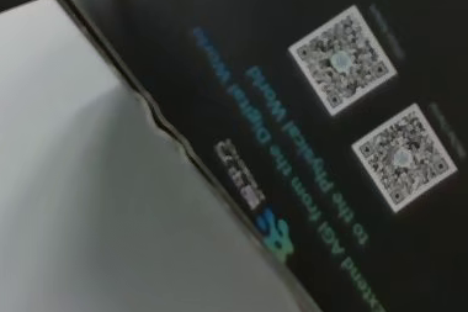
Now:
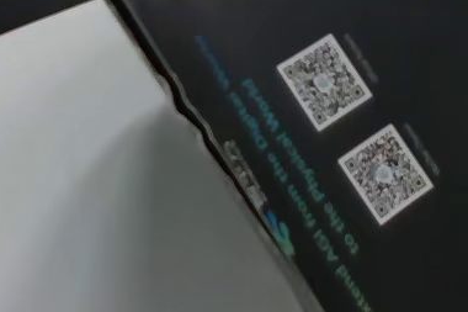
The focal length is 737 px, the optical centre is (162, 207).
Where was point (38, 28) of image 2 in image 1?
[48, 3]
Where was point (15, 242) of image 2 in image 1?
[23, 222]
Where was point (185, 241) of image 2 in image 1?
[198, 225]
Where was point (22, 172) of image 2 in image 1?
[31, 150]
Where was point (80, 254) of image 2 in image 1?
[90, 237]
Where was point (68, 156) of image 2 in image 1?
[78, 135]
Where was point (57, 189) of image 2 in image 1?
[67, 169]
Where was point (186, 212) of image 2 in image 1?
[199, 196]
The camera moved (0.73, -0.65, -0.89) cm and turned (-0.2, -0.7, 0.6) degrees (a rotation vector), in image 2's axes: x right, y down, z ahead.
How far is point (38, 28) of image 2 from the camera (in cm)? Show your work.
In image 1: (48, 3)
Lens distortion: small
Without the rotation = (48, 3) rotated by (0.2, 0.7, -0.6) degrees = (55, 2)
Shift in y = 2 − 28 = -26 px
Pixels from centre = 2 − 207 = -205 px
Depth = (focal length × move down − pixels from centre × move ahead) ÷ shift = (737 × (-0.65) − (-205) × (-0.89)) ÷ (-26) = (-479.05 − 182.45) ÷ (-26) = -661.5 ÷ (-26) = 25.4 cm
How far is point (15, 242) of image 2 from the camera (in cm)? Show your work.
In image 1: (23, 222)
Lens distortion: small
Without the rotation = (23, 222) rotated by (0.2, 0.7, -0.6) degrees = (32, 221)
Shift in y = 221 − 242 = -21 px
Pixels from centre = 221 − 207 = 14 px
Depth = (focal length × move down − pixels from centre × move ahead) ÷ shift = (737 × (-0.65) − 14 × (-0.89)) ÷ (-21) = (-479.05 − (-12.46)) ÷ (-21) = -466.59 ÷ (-21) = 22.2 cm
